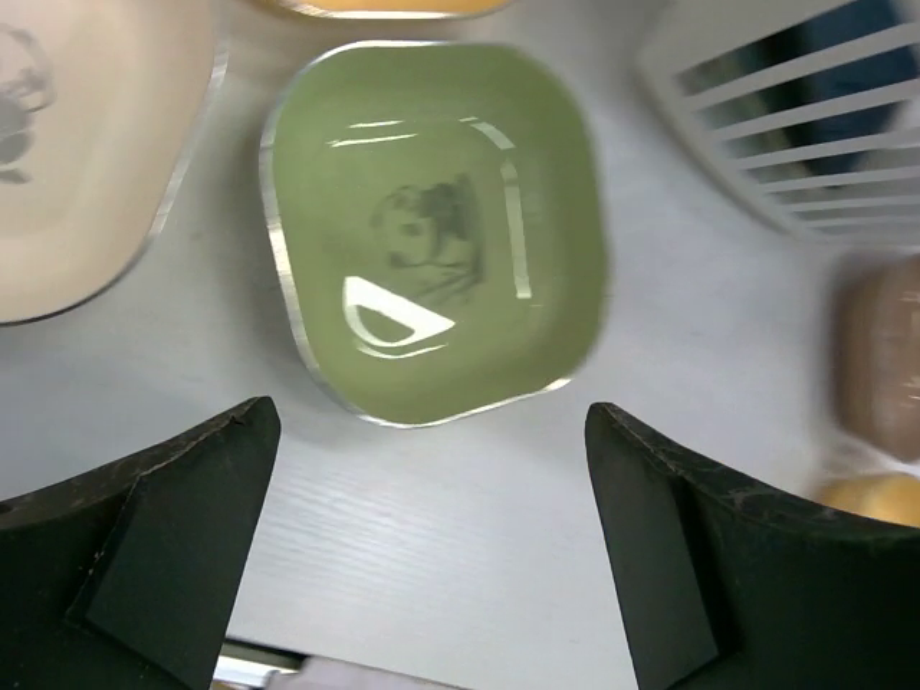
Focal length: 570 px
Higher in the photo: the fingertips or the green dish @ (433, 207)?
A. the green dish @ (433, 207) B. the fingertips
A
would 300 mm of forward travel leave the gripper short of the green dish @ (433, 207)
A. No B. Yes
A
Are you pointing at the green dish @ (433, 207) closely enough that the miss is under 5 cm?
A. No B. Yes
B
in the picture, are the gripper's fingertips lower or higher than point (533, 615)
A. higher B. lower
A
